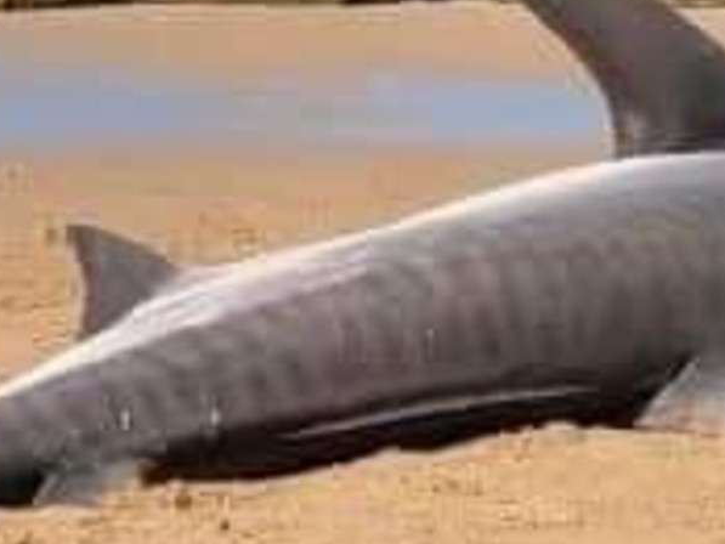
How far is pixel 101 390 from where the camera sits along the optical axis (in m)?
6.53

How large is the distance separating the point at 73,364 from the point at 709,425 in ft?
4.51

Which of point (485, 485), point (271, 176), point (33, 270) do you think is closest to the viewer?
point (485, 485)

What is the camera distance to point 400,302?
22.5 feet

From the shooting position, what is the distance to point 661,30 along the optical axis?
25.5 feet

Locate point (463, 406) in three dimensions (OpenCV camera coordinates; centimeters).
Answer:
(21, 28, 694)

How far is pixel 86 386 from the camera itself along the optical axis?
6527mm

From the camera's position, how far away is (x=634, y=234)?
7.24 metres

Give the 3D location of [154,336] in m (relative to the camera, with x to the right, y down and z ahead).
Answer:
(-0.41, 0.13, 6.71)

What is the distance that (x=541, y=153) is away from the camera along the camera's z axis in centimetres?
1256

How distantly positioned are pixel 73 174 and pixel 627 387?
5.49 metres

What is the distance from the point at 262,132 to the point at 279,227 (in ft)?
7.28

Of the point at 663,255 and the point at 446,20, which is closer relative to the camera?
the point at 663,255

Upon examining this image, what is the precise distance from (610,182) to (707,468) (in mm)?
979

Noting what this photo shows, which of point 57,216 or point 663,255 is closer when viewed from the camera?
point 663,255

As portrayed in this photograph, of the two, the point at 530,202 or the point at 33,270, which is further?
the point at 33,270

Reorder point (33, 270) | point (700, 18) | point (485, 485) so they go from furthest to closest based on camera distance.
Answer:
point (700, 18) > point (33, 270) > point (485, 485)

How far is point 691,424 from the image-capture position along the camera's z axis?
23.1ft

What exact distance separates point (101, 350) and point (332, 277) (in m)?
0.54

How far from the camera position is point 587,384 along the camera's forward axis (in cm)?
706

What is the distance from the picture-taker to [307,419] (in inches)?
264

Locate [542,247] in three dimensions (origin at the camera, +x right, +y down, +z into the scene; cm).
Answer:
(38, -5, 715)

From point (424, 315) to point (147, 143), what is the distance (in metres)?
6.25
